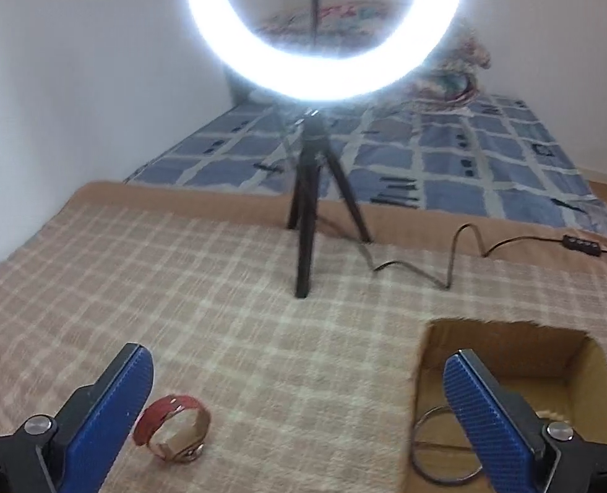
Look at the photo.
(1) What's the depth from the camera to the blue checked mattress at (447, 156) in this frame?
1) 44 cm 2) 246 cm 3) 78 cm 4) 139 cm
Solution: 3) 78 cm
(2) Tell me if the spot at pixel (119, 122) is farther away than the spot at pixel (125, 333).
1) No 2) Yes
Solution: 2) Yes
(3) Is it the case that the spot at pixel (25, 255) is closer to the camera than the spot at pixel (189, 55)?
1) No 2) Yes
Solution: 2) Yes
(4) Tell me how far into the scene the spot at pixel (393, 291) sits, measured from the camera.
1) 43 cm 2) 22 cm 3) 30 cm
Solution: 1) 43 cm
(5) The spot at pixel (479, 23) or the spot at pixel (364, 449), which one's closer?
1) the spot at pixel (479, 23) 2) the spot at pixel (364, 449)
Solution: 2) the spot at pixel (364, 449)
